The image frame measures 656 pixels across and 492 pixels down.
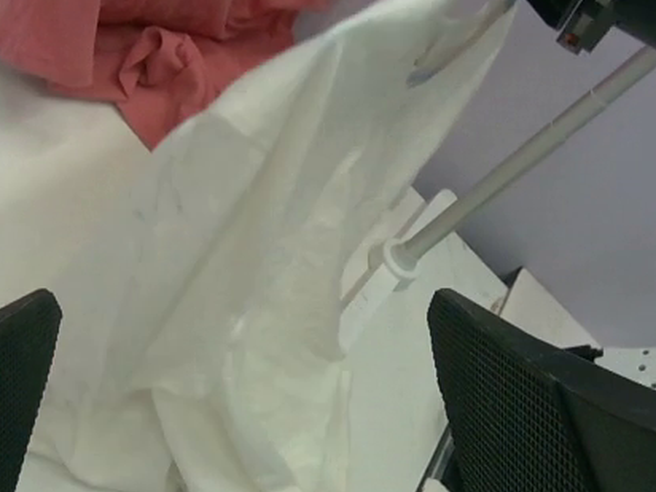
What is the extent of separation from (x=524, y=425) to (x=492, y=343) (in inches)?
0.66

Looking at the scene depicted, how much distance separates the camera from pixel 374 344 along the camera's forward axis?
26.68 inches

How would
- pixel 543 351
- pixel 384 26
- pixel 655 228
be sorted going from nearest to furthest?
pixel 543 351
pixel 384 26
pixel 655 228

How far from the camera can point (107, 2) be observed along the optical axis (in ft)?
1.90

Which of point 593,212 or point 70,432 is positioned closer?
point 70,432

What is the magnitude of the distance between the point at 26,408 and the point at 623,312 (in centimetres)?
89.6

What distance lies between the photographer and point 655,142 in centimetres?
76.6

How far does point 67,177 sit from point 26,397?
1.544ft

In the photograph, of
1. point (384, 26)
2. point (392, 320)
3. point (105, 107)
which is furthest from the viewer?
point (392, 320)

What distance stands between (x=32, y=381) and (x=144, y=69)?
57.2 cm

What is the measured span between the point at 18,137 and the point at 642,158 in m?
0.70

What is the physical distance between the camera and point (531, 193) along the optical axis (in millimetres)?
864

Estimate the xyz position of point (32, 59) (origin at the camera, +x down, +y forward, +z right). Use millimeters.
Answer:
(-155, 489, -245)

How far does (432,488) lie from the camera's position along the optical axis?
61.5 cm

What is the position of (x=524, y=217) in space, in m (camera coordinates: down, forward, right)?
(-0.040, 0.884, 0.269)

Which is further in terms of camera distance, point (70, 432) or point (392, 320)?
point (392, 320)

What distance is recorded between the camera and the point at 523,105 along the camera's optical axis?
810mm

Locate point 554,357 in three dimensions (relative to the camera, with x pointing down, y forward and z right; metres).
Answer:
(0.018, 0.105, 0.037)

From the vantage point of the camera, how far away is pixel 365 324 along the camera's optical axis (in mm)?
659

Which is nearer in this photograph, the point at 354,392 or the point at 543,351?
the point at 543,351

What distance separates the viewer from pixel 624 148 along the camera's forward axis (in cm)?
78.3

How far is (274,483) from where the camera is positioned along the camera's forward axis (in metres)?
0.47

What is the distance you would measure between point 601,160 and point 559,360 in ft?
2.53
